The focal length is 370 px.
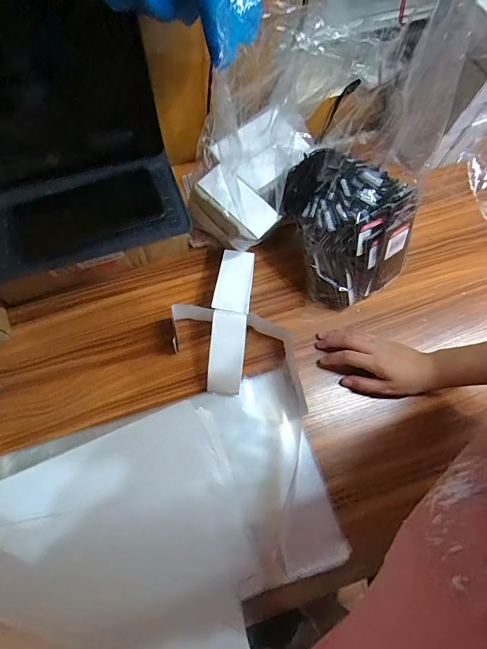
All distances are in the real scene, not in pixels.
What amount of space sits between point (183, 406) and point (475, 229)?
537mm

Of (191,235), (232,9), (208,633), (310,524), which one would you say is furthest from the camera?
(191,235)

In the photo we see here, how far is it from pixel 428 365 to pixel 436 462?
12.8 cm

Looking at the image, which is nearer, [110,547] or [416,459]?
[110,547]

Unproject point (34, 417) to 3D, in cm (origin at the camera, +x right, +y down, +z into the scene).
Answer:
(-27.3, 12.0, 46.3)

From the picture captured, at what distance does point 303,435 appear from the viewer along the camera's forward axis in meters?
0.482

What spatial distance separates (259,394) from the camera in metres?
0.491

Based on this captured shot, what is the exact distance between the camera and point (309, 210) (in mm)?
462

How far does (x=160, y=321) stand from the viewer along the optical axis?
518 mm

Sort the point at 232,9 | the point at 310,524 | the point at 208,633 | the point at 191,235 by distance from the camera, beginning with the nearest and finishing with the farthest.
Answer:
the point at 232,9 → the point at 208,633 → the point at 310,524 → the point at 191,235

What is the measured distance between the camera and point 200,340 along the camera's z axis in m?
0.511

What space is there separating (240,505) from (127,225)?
14.24 inches

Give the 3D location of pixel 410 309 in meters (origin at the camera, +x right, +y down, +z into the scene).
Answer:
(0.246, -0.022, 0.553)

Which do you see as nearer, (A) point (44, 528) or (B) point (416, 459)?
(A) point (44, 528)

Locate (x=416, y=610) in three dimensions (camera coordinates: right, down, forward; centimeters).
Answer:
(10.1, 16.8, 22.0)

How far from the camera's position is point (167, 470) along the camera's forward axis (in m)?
0.437

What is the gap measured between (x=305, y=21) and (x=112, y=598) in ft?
2.599

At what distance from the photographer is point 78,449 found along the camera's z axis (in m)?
0.428

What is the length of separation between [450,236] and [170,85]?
0.479 metres

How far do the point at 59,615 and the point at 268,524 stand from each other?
0.236m

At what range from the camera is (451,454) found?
49.1 centimetres

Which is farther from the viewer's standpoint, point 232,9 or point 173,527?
point 173,527

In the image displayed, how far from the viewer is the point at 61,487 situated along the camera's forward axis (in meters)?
0.413
